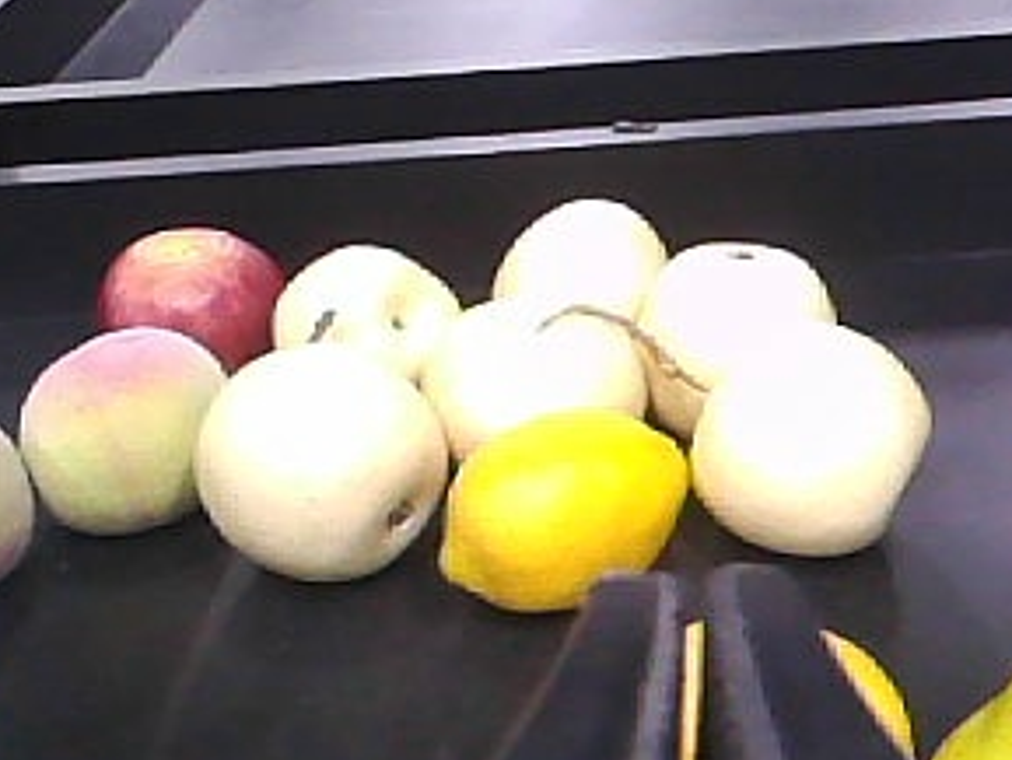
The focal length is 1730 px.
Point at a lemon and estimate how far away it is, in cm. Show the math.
Location: (565, 499)
Opposite edges: (446, 511), (677, 511)
Span in pixels = 677 - 446 = 231 px
Real span ≈ 7.9 cm
Distance = focal length * real span / span in pixels = 1730 * 7.9 / 231 = 59.2 cm
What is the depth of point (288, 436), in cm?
59.2
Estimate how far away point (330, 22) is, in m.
1.26
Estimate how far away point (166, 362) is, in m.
0.66
